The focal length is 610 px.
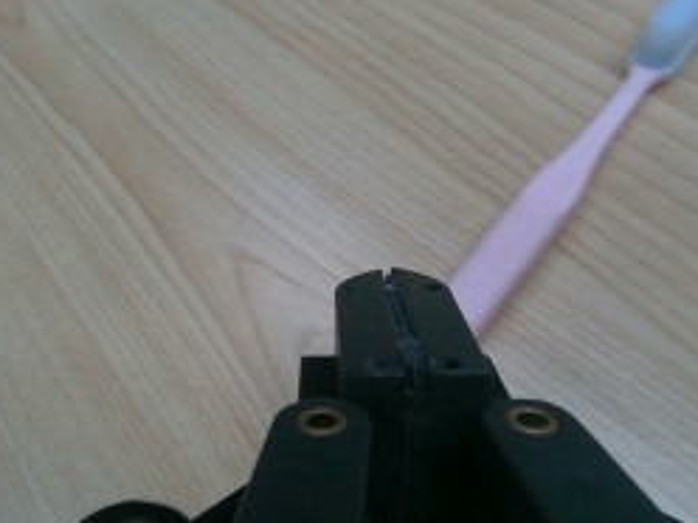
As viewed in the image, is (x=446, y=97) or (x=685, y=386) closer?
(x=685, y=386)

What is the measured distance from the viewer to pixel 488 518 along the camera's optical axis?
7.1 cm

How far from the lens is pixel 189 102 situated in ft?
0.61

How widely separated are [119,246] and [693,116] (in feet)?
0.50

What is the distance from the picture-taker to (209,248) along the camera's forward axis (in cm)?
15.6

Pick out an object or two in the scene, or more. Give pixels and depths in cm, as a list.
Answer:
- pink handle [541, 226]: 14.8 cm

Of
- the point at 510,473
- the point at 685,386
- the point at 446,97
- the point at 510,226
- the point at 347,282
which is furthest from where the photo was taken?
the point at 446,97

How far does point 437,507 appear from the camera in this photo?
0.251 feet

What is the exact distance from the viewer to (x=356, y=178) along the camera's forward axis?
0.16 meters

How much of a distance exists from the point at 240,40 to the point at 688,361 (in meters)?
0.16

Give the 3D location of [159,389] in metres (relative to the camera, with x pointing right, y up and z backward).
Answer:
(-0.043, -0.029, -0.136)

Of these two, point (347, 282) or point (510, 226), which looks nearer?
point (347, 282)

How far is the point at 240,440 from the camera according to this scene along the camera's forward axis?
0.13 metres

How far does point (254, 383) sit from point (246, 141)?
2.92 inches

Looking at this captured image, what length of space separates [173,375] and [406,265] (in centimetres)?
6.0

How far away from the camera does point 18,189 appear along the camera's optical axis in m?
0.18

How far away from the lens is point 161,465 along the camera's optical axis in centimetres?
12.7

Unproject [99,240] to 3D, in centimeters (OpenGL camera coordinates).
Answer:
(-6.7, 0.6, -16.2)
